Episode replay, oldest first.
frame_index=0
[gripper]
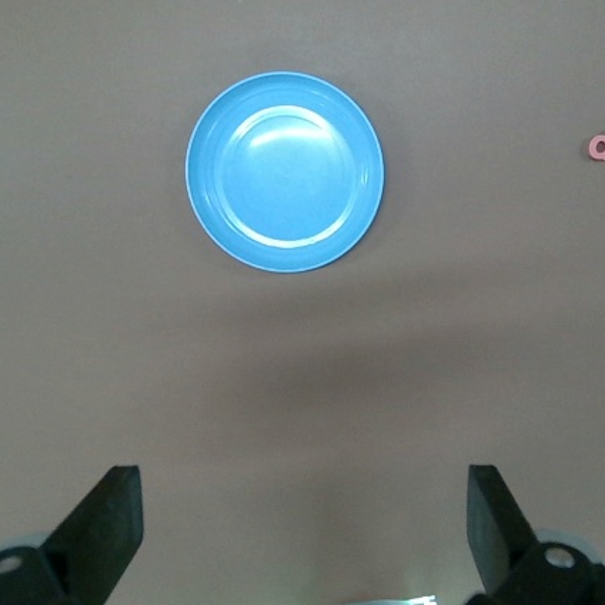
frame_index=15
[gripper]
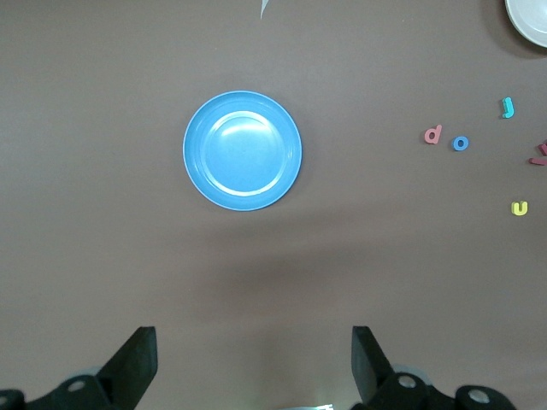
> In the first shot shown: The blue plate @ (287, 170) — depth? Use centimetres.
roughly 56.8 cm
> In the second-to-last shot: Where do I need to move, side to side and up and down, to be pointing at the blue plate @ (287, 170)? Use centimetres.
4.6 cm to the left / 12.7 cm up
